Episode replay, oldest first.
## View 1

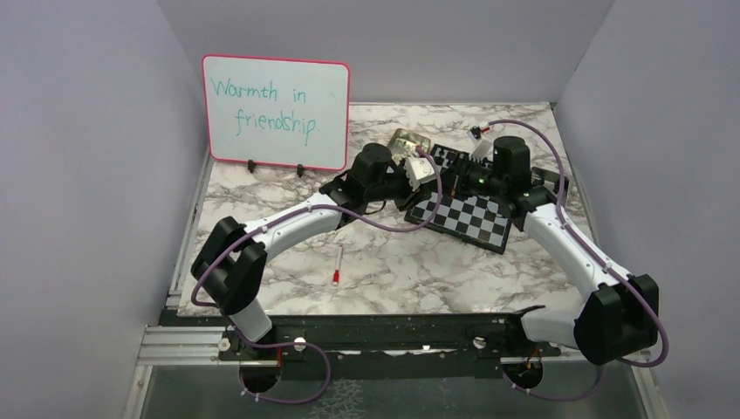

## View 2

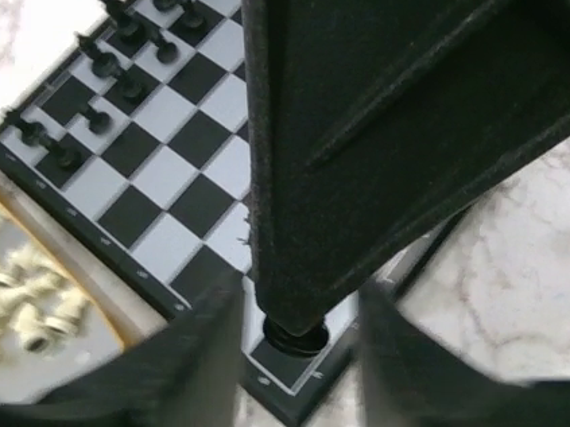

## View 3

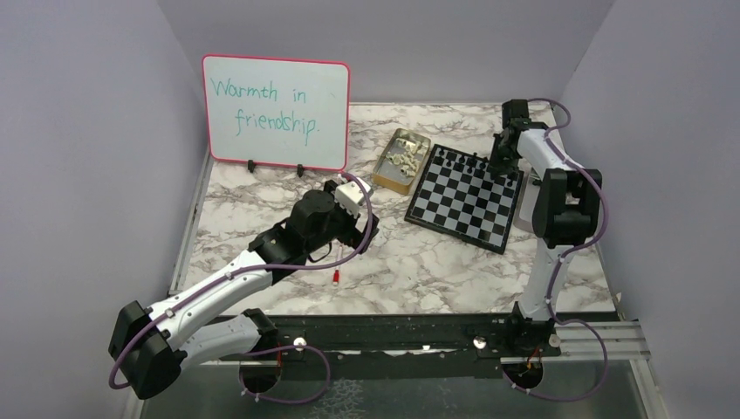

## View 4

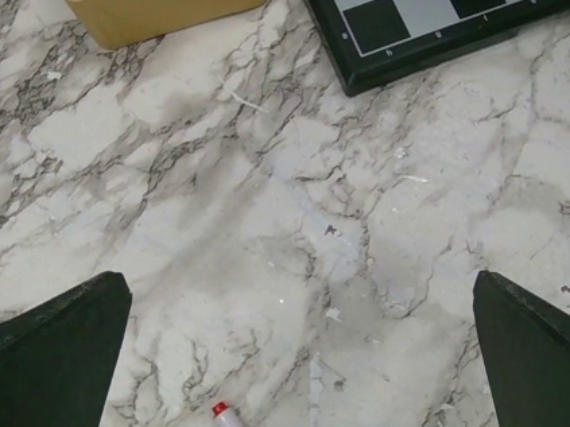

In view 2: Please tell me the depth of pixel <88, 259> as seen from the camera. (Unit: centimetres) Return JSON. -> {"value_cm": 36.7}
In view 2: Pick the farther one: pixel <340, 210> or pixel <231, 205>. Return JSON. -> {"value": "pixel <231, 205>"}
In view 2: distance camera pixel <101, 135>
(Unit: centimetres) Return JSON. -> {"value_cm": 38.4}
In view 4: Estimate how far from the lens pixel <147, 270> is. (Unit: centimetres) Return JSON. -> {"value_cm": 33.2}
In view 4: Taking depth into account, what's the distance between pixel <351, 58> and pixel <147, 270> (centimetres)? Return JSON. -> {"value_cm": 16.8}
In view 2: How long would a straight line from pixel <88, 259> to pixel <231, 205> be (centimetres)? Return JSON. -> {"value_cm": 9.7}
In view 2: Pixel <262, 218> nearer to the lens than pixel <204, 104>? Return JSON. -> {"value": true}
